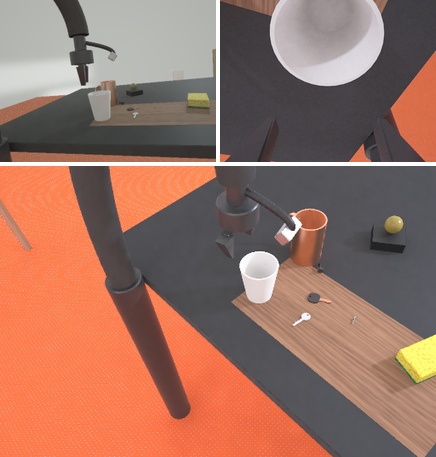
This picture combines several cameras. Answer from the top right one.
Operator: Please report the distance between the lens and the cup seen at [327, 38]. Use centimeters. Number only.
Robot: 19
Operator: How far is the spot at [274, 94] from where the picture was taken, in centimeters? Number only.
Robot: 28
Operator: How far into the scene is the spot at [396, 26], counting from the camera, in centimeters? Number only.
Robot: 20
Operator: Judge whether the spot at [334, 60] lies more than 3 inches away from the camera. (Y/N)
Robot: Y
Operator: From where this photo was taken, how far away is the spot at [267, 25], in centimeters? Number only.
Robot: 20
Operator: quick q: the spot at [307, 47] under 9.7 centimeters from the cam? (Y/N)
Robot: N
